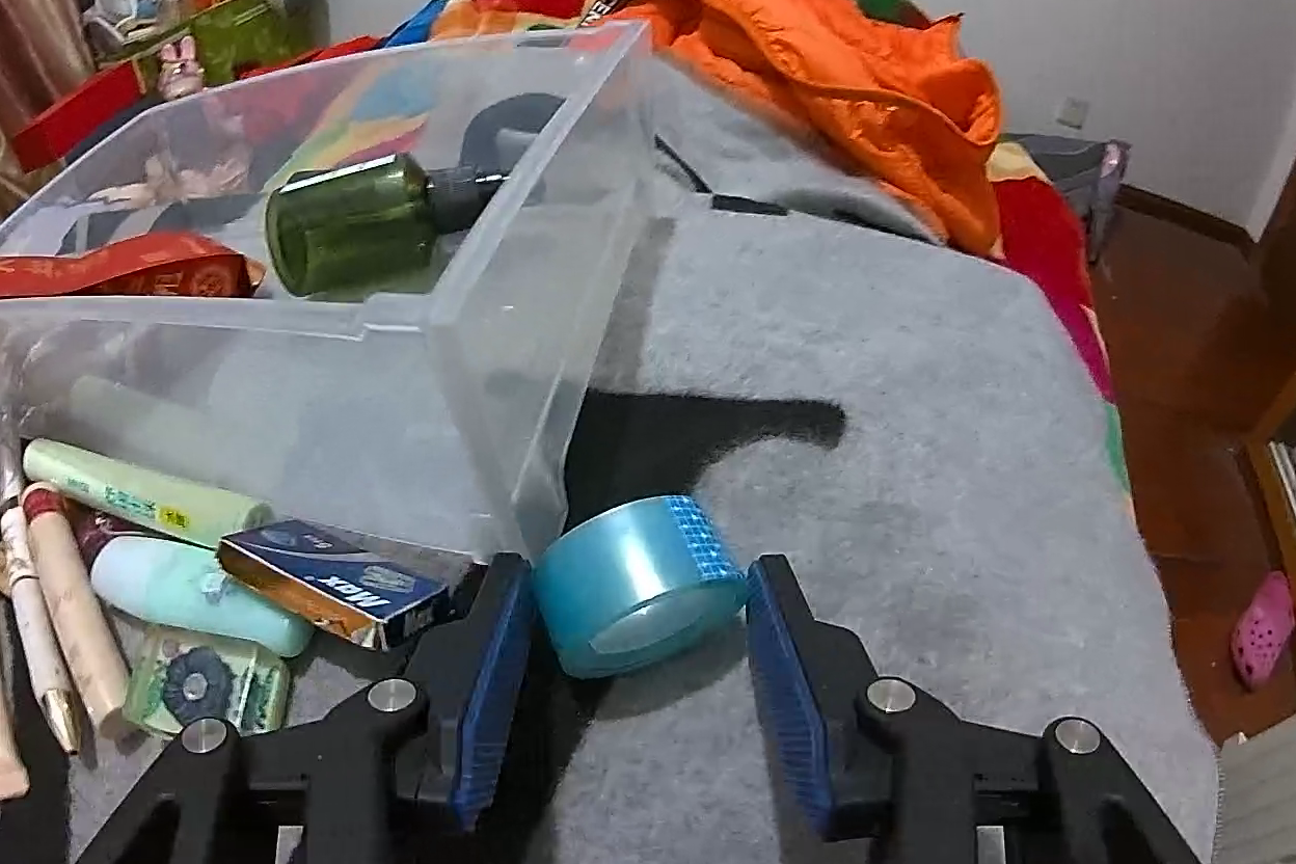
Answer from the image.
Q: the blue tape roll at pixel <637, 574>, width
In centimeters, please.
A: roughly 3.5 cm
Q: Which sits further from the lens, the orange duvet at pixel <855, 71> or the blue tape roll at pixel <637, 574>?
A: the orange duvet
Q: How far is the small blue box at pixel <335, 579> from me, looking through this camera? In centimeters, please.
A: roughly 11.8 cm
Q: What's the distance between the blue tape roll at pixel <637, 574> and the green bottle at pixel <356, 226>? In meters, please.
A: roughly 0.153 m
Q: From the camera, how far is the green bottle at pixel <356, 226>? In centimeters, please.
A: roughly 19.0 cm
